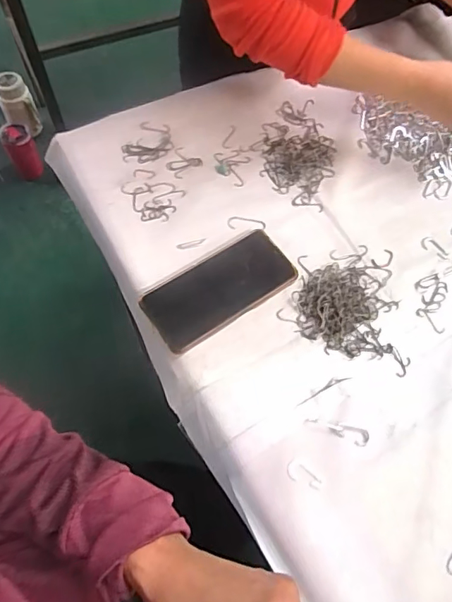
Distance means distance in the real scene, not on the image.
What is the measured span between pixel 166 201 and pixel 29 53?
1.02m

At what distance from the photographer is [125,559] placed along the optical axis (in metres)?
0.29

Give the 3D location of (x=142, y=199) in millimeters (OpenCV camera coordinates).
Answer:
(-102, -126, 594)

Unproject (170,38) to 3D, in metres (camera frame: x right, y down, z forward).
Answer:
(-0.184, -0.871, 1.572)

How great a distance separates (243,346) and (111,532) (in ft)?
0.82

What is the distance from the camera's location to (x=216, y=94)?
67.3cm

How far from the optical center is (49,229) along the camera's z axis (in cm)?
148.4

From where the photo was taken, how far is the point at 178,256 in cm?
56.2

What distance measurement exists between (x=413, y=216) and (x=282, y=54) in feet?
0.83

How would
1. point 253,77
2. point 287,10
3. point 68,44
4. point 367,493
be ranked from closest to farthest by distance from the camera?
point 367,493 → point 287,10 → point 253,77 → point 68,44

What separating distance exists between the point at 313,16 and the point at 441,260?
315 millimetres

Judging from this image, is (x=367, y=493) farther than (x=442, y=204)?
No

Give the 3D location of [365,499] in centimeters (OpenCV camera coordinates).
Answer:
(13.1, 18.6, 45.4)

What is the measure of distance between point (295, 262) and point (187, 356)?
0.17 meters

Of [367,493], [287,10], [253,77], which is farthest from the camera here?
[253,77]

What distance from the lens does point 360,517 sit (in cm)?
44.8

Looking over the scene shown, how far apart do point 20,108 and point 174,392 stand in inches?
56.03

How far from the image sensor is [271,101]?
669mm

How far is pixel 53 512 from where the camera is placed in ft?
1.06

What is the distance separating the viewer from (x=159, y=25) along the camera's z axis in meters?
1.47

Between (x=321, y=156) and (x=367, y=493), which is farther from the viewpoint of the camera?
(x=321, y=156)

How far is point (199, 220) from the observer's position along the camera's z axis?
0.58 metres

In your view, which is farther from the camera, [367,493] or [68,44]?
[68,44]
